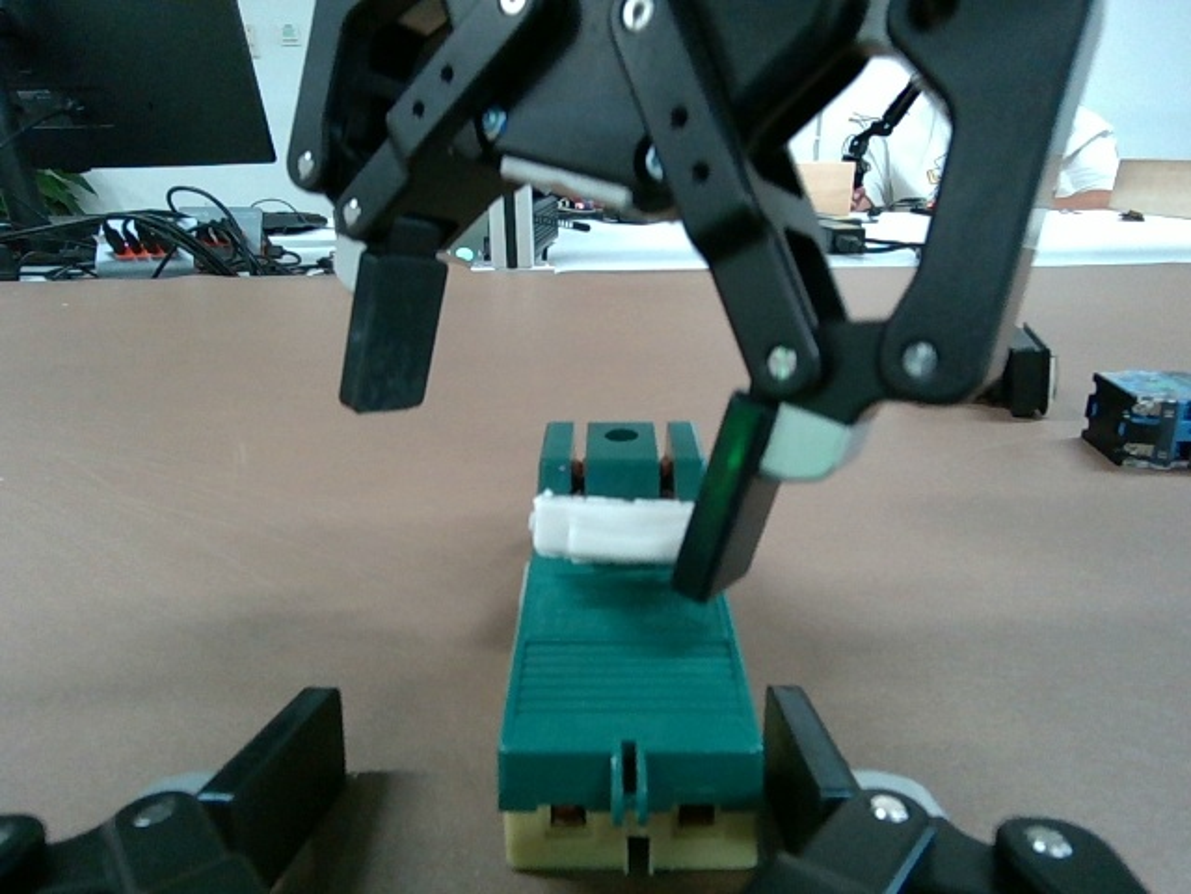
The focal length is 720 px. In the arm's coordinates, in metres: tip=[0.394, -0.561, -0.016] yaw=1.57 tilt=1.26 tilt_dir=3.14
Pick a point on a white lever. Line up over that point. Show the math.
White lever: at (605, 531)
Going straight down, the gripper lands at: (556, 727)
Gap right in the image ≈ 0.011 m
Gap up in the image ≈ 0.003 m
Image right, in the arm's axes = (cos(yaw), sin(yaw)) = (cos(1.57), sin(1.57)) = (0.001, 1.000)
Image up, in the arm's axes = (-sin(yaw), cos(yaw)) = (-1.000, 0.001)
Move = gap right × image right + gap up × image up = 0.011 × (0.001, 1.000) + 0.003 × (-1.000, 0.001) = (-0.003, 0.011) m
Target = tip + move = (0.394, -0.561) + (-0.003, 0.011) = (0.391, -0.550) m
Length of the move = √((-0.003)² + 0.011²) = 0.011 m
Lined up before moving (within 0.02 m)? 0.011 < 0.02, so yes
